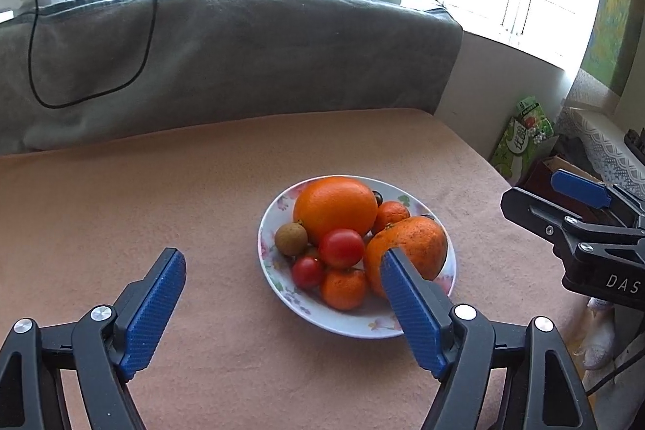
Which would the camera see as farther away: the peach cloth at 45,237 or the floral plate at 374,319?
The peach cloth
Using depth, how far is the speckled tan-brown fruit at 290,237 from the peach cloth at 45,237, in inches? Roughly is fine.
10 in
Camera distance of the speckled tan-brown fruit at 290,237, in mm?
232 mm
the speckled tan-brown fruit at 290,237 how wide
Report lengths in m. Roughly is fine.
0.03 m
